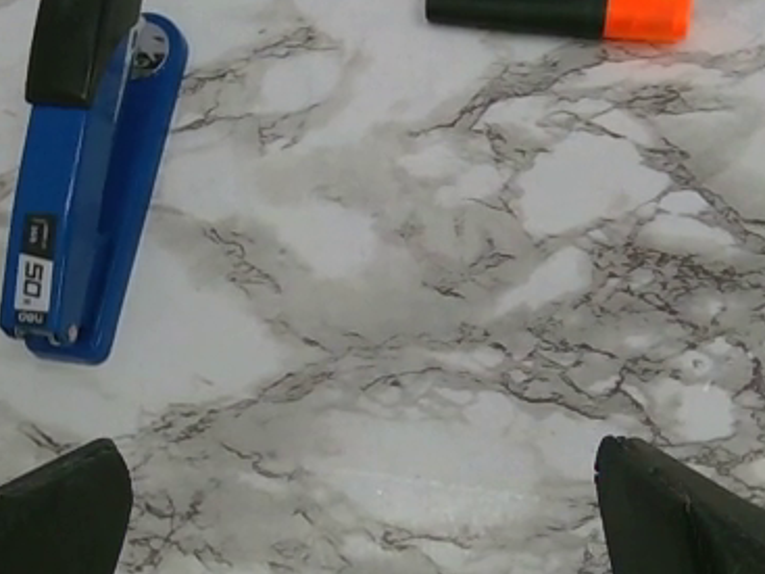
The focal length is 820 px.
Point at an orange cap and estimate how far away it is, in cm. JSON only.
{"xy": [647, 5], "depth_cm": 31.8}
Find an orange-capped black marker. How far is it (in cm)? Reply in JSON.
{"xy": [545, 1], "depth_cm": 32.5}
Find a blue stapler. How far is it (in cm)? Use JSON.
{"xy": [105, 61], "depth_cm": 29.5}
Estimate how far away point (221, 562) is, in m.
0.292
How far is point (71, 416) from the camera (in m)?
0.311
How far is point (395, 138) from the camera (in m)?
0.330
